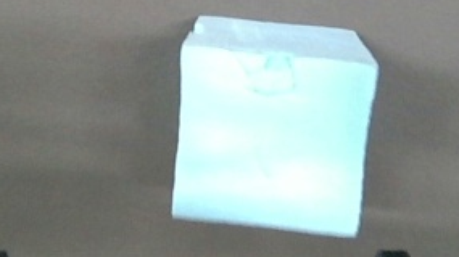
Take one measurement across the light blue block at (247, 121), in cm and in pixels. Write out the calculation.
Physical span ≈ 5.9 cm
Endpoints: (180, 114), (366, 135)
Apparent span = √((366 − 180)² + (135 − 114)²) = 187 px
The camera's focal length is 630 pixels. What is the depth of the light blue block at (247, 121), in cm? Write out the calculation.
Distance = focal length × physical span / apparent span = 630 × 5.9 / 187 = 19.9 cm
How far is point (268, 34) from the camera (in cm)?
22.2
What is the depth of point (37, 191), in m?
0.262
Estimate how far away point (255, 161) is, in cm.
20.0
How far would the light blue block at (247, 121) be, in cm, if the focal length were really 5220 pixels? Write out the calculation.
Distance = focal length × physical span / apparent span = 5220 × 5.9 / 187 = 164.7 cm
